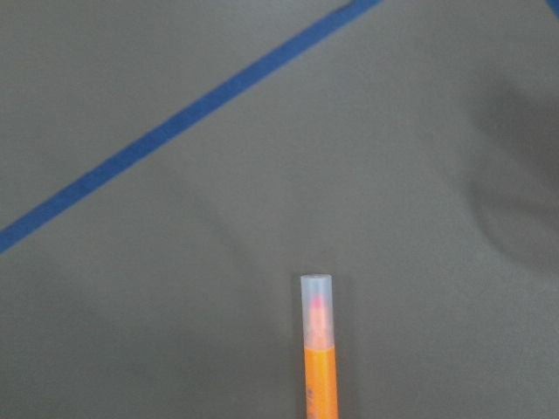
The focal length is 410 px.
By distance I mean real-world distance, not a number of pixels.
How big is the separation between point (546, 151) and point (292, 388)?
0.180m

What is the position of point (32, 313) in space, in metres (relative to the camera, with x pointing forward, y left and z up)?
(0.210, 0.128, -0.053)

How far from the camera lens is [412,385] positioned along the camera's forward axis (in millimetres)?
209

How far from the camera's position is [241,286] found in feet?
0.688

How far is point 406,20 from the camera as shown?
0.211 m

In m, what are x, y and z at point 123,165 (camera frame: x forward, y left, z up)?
(0.210, 0.081, 0.024)

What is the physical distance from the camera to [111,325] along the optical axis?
0.210 m

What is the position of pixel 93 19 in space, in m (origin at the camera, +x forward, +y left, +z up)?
(0.211, 0.097, 0.100)

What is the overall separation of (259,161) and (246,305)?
75 millimetres

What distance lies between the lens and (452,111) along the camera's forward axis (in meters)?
0.210

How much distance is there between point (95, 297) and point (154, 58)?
0.418ft

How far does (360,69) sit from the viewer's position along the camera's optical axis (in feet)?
0.690

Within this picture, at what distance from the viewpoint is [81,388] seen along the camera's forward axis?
0.688ft

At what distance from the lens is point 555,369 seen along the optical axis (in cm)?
20.9

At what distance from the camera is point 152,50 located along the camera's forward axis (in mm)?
211

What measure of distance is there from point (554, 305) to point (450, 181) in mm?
84

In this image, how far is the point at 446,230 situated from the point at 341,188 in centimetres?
5.8

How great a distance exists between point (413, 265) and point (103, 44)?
198mm
